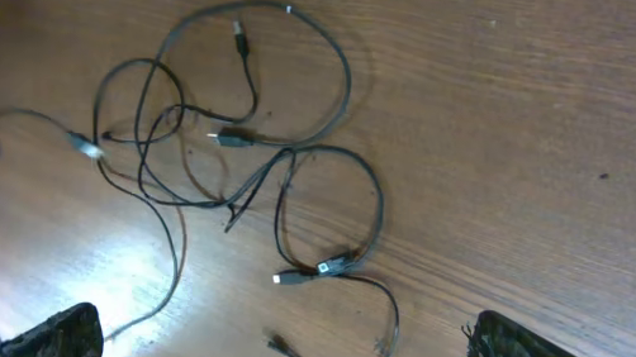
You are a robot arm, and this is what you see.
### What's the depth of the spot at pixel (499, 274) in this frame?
Somewhere near 33 cm.

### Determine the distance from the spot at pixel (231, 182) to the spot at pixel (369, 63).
18 cm

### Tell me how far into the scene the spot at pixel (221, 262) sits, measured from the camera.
Its depth is about 42 cm.

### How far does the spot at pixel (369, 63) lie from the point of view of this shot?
About 35 cm from the camera.

